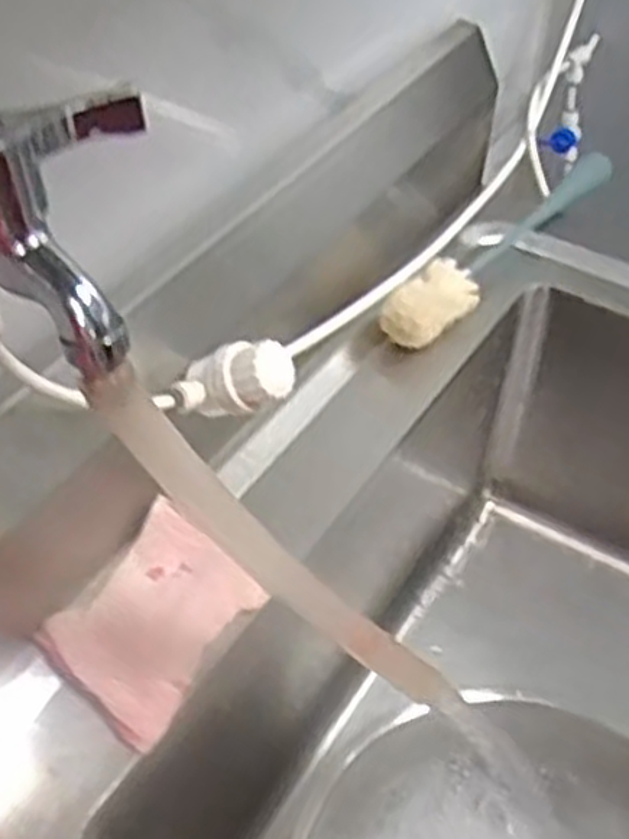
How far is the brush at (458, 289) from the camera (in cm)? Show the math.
Opposite edges: (387, 337), (610, 159)
Real size across the view ≈ 21.3 cm
Apparent size = √((610 − 387)² + (337 − 159)²) = 285 px
Focal length ≈ 1010 px
Depth = focal length × real size / apparent size = 1010 × 21.3 / 285 = 75.5 cm
